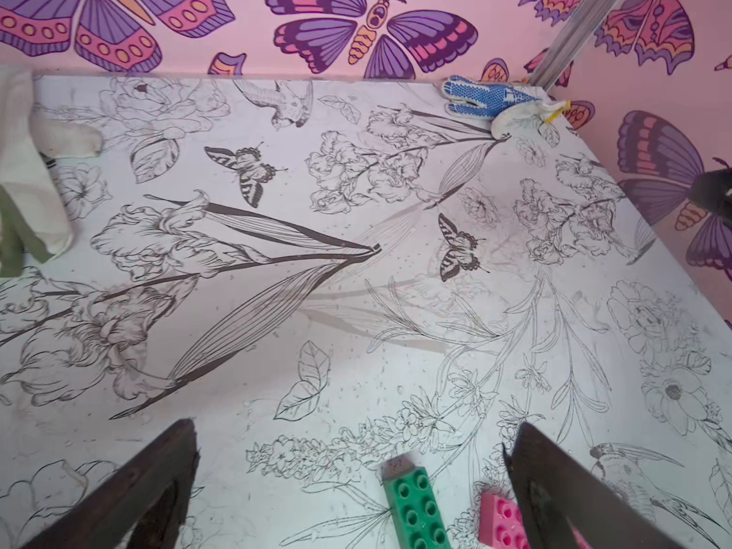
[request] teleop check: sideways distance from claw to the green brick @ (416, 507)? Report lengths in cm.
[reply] Right: 4.6 cm
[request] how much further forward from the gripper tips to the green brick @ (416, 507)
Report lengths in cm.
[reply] Roughly 7.1 cm
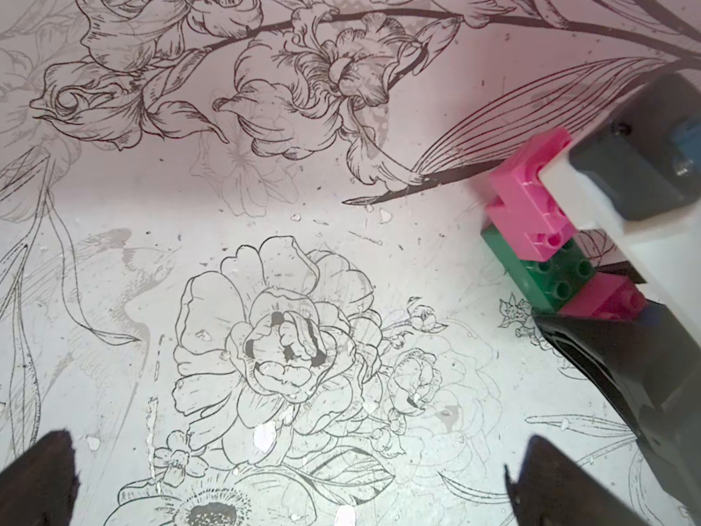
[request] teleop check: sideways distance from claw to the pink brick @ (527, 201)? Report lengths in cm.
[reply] Right: 10.0 cm
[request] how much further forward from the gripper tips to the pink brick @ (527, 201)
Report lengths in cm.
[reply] Roughly 11.3 cm
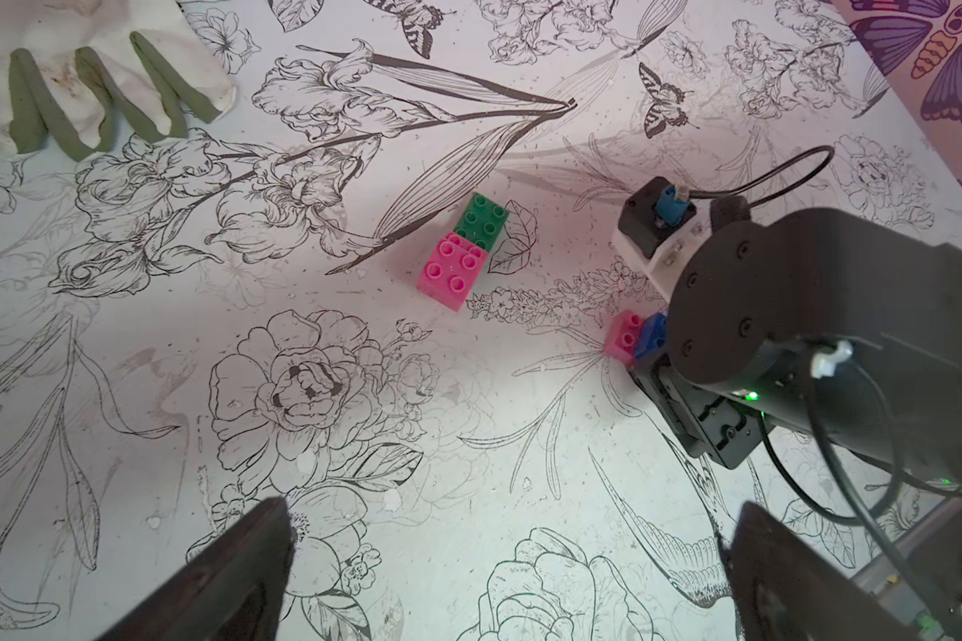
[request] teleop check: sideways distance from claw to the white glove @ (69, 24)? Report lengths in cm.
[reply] Left: 31.9 cm
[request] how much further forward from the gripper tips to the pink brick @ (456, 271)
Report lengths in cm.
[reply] Roughly 18.8 cm
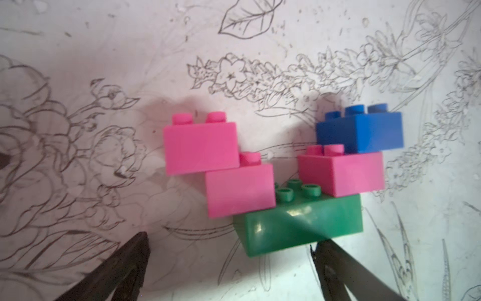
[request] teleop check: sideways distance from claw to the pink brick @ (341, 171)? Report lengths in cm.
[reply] Right: 5.5 cm
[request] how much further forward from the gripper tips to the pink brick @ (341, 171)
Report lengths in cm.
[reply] Roughly 0.9 cm
